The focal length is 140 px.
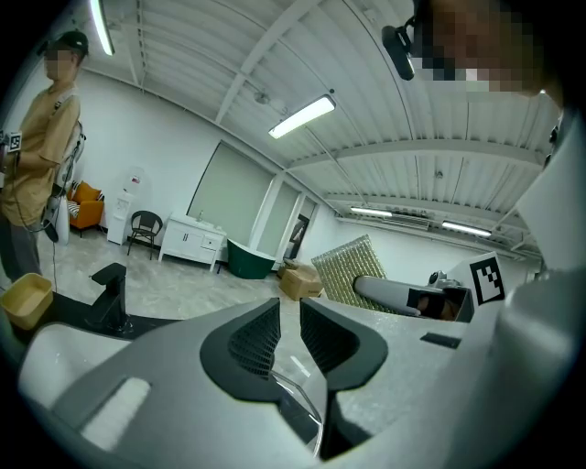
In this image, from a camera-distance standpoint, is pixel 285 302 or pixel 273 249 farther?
pixel 273 249

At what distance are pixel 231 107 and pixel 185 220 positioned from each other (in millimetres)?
2143

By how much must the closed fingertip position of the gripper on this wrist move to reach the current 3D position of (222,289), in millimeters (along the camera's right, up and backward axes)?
(-1099, -893, -1878)

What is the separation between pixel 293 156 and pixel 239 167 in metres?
1.289

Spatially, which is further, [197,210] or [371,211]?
[371,211]

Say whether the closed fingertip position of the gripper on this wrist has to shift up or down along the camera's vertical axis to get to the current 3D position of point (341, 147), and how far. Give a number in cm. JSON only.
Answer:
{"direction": "up", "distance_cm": 153.5}

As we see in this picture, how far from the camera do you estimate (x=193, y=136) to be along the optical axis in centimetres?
210.8

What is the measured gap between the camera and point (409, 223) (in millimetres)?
3252

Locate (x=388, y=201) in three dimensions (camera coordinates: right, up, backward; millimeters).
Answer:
(2451, 711, -2998)

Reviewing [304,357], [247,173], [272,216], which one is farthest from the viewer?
[272,216]

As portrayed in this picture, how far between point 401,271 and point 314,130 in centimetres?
433.9

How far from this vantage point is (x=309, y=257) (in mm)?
4687

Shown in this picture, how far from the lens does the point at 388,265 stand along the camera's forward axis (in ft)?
12.137

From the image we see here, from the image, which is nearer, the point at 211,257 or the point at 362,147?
the point at 362,147

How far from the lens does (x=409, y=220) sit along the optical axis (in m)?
3.270

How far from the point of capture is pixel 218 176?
8.840 ft

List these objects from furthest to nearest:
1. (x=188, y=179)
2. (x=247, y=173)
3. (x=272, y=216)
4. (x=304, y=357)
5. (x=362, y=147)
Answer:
(x=272, y=216)
(x=247, y=173)
(x=188, y=179)
(x=362, y=147)
(x=304, y=357)

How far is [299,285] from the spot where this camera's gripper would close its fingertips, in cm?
270.2

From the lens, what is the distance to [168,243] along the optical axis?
5.955 feet

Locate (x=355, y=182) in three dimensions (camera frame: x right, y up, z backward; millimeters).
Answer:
(1582, 1163, -3086)

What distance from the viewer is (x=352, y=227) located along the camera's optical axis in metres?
4.912

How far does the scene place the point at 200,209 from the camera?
8.493 feet

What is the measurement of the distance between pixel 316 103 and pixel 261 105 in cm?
110.6

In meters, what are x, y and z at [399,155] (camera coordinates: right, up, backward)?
(1.576, 1.089, -1.542)

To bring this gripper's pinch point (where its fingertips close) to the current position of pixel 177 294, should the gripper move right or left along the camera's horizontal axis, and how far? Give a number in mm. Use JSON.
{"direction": "left", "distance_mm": 1406}

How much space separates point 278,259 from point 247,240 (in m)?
1.117

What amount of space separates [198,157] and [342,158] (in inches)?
110.41
